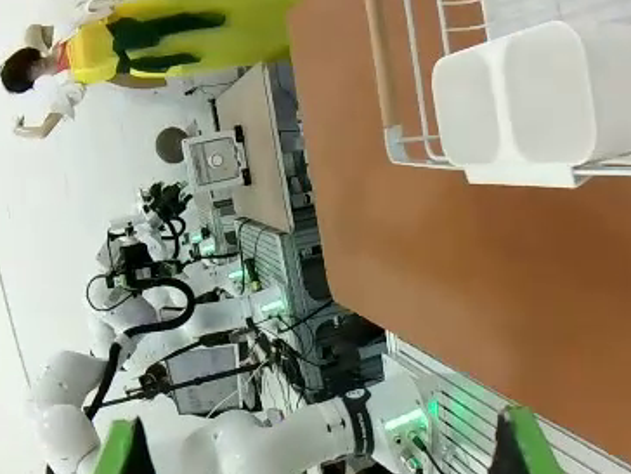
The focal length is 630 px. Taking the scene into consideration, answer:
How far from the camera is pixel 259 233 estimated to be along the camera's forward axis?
2632 mm

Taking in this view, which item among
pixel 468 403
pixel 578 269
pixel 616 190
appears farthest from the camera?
pixel 468 403

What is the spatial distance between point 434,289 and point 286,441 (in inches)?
16.60

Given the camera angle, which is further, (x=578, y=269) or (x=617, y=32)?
(x=578, y=269)

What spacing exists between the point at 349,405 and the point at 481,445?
27.6cm

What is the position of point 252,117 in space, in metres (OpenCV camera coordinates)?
(-0.252, -0.478, 2.463)

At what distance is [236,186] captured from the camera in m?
2.847

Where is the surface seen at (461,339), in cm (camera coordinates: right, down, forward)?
(18.6, 12.9, 77.2)

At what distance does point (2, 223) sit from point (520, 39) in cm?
588.5

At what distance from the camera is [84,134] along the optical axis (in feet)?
18.248

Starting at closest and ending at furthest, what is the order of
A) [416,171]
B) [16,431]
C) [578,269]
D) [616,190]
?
[616,190] < [578,269] < [416,171] < [16,431]

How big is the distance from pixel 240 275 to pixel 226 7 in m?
1.356

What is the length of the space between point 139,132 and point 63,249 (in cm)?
131.4

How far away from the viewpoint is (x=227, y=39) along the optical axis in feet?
10.032

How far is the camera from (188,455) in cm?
104.7

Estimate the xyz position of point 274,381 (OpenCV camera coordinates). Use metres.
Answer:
(-0.183, 0.637, 2.730)

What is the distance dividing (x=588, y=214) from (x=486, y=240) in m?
0.184

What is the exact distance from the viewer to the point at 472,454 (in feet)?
3.197

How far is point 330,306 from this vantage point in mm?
2298

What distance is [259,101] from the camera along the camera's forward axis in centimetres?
233.9

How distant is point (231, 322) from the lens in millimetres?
2299

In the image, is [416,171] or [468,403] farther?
[468,403]

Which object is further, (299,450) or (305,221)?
(305,221)
